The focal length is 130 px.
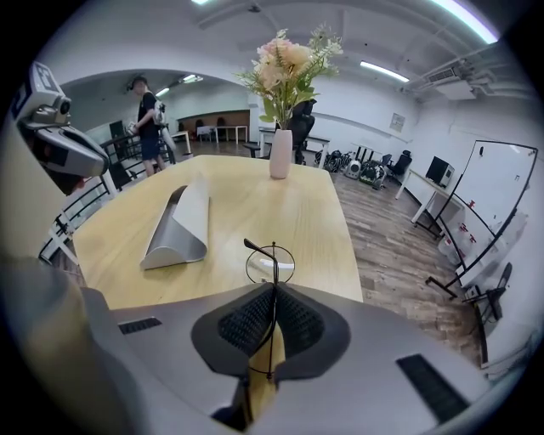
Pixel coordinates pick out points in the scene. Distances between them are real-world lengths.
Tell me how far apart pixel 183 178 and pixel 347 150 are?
5.239 m

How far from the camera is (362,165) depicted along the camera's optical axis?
2.951 metres

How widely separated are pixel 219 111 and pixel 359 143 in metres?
5.594

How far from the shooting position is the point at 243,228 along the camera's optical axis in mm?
200

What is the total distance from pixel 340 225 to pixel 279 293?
18.1 centimetres

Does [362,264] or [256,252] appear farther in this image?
[362,264]

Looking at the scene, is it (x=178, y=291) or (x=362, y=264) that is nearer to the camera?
(x=178, y=291)

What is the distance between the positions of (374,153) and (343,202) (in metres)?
3.419

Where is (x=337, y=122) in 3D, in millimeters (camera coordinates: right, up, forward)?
(2209, 3439, 3670)

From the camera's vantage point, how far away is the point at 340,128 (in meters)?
3.749

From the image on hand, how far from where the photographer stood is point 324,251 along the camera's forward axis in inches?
7.00

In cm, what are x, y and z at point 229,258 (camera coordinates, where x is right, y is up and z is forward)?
(-5.7, -4.9, 15.5)

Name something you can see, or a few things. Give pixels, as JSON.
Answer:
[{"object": "glasses case", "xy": [180, 225]}]

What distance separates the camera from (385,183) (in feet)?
10.390

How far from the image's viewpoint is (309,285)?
137 millimetres

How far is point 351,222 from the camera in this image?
5.201 feet

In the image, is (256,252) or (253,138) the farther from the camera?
(253,138)

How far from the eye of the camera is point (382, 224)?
1.613 meters
